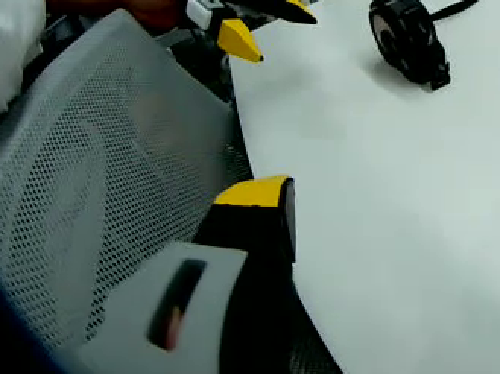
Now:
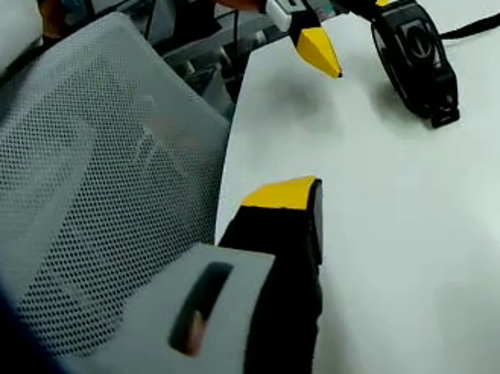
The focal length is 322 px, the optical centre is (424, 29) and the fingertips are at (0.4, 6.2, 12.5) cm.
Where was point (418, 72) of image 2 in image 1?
[419, 47]
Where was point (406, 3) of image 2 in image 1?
out of view
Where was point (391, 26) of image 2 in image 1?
[396, 12]
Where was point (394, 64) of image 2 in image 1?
[396, 43]
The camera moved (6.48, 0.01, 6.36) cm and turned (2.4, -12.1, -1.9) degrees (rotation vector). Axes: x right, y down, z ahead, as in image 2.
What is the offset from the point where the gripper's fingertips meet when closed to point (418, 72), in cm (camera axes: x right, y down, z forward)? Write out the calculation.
In image 1: (419, 47)
Lens distortion: small
With the camera's turn undone = (419, 47) rotated by (-2.4, 12.1, 1.9) degrees = (487, 62)
Disparity in x = 487 − 418 = 69 px
Pixels from centre = 487 − 424 = 63 px
Depth = (focal length × move right − pixels from centre × move ahead) / disparity = (322 × 6.48 − 63 × 6.36) / 69 = (2086.56 − 400.68) / 69 = 1685.88 / 69 = 24.4 cm
Right of the camera = (x − centre x) × depth / focal length = (418 − 424) × 24.4 / 322 = -0.5 cm
Down from the camera = (y − centre y) × depth / focal length = (72 − 29) × 24.4 / 322 = 3.3 cm
From the fingertips = (right, down, depth) − fingertips = (-0.5, 3.3, 24.4) − (0.4, 6.2, 12.5) = (-0.9, -2.9, 11.9) cm
Between the fingers? no
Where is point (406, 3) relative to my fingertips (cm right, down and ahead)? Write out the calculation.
In image 1: out of view, so can't triangulate
Depth ≈ 26.8 cm
Right of the camera = (x − centre x) × depth / focal length = (406 − 424) × 26.8 / 322 = -1.5 cm
Down from the camera = (y − centre y) × depth / focal length = (3 − 29) × 26.8 / 322 = -2.2 cm
From the fingertips = (right, down, depth) − fingertips = (-1.5, -2.2, 26.8) − (0.4, 6.2, 12.5) = (-1.9, -8.4, 14.3) cm
Between the fingers? no
